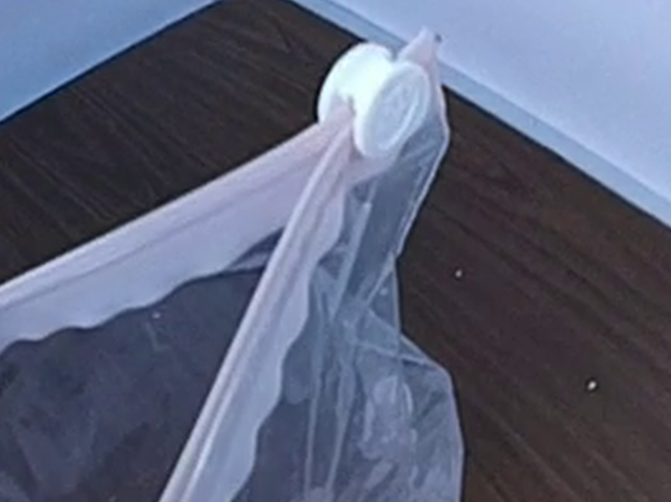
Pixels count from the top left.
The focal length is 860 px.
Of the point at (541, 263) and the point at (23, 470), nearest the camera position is the point at (23, 470).
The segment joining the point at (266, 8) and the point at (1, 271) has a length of 34.7 cm.
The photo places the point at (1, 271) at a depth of 56.3 cm.
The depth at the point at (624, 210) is 55.9 cm.
